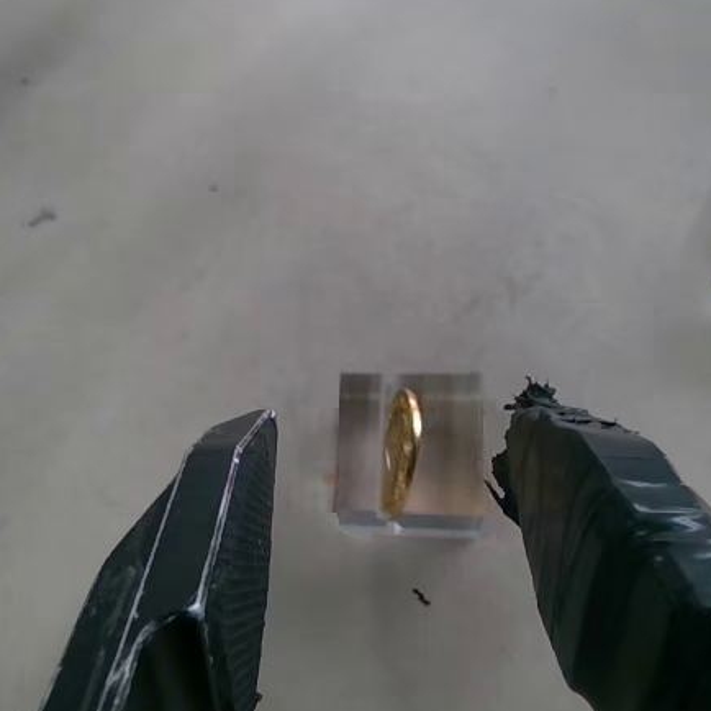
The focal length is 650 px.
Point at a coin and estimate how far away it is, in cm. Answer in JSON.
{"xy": [400, 448], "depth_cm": 12.0}
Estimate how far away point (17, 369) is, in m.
0.154
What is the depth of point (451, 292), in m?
0.152
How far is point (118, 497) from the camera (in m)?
0.135
